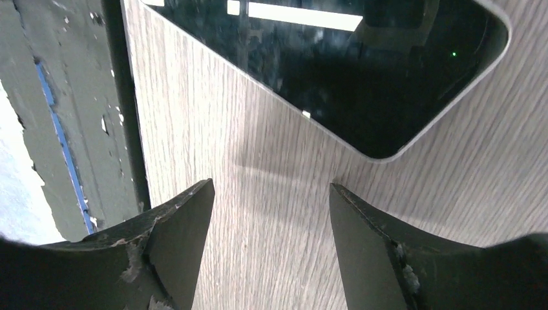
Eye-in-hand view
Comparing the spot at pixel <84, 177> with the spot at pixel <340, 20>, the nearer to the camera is the spot at pixel <340, 20>.
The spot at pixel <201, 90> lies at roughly 15.2 centimeters from the camera.
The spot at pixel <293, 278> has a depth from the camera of 19.6 centimeters.
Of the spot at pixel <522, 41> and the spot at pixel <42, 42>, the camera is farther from the spot at pixel <42, 42>.
